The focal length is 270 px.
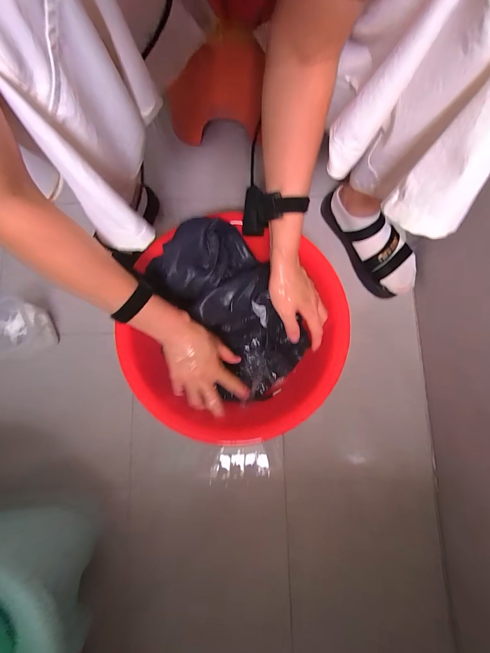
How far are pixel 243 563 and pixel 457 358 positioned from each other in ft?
2.052

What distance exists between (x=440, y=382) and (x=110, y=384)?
27.17 inches

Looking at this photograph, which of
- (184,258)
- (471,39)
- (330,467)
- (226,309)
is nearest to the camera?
(471,39)

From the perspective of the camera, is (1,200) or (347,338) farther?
(347,338)

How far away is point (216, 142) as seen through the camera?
2.131 feet

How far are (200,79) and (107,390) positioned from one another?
685 millimetres

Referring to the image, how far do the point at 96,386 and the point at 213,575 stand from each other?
19.32 inches

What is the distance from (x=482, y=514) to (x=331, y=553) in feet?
0.999

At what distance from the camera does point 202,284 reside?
45.6cm

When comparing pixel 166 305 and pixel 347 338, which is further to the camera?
pixel 347 338

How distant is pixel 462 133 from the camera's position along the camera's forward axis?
0.750 ft

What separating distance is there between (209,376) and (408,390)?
41.9 centimetres

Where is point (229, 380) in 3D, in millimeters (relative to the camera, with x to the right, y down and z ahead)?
(-26, 89, 458)

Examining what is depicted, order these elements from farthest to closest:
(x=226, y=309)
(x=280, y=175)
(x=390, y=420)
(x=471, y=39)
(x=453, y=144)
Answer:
(x=390, y=420) → (x=226, y=309) → (x=280, y=175) → (x=453, y=144) → (x=471, y=39)

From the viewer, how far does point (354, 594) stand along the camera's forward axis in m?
0.531

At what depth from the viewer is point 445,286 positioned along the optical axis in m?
0.506

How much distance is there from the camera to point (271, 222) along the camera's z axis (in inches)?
15.05

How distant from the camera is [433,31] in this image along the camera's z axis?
0.192 metres

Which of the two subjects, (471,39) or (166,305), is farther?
(166,305)

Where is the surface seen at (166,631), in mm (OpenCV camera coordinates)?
(-154, 597, 540)

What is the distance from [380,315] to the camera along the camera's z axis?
62.6 cm

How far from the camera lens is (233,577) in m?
0.609

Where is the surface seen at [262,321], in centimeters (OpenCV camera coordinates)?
(3.4, -0.9, 52.8)
